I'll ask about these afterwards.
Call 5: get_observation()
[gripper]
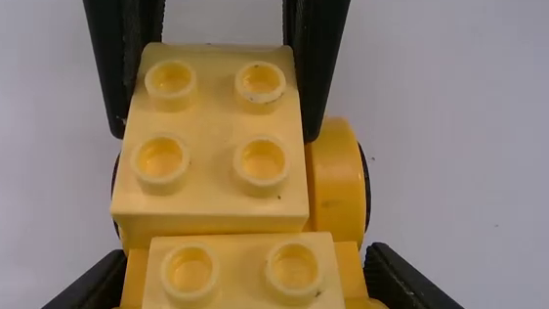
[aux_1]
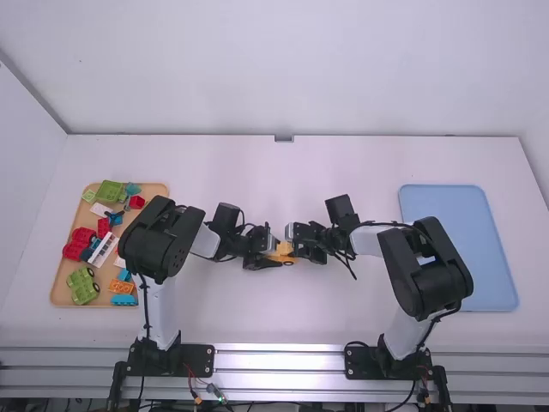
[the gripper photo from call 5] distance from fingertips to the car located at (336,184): 3.3 cm
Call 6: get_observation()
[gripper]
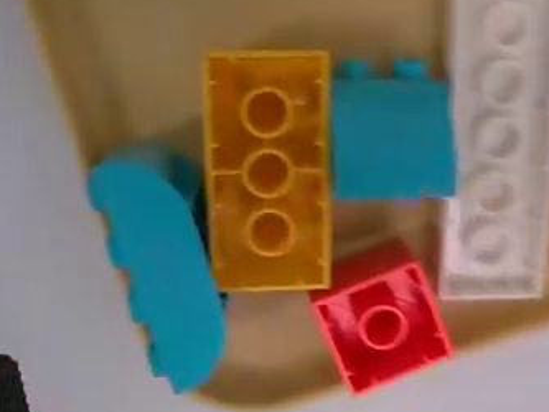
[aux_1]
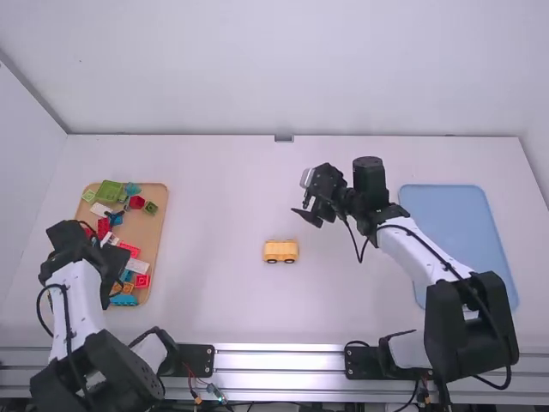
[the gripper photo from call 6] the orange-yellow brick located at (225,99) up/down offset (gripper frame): Up 1.1 cm
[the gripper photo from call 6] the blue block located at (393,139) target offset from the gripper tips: Right 1.6 cm, up 0.3 cm, forward 8.0 cm
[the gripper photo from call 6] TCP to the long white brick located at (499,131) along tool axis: 9.9 cm
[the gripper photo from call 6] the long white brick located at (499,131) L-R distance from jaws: Right 4.9 cm
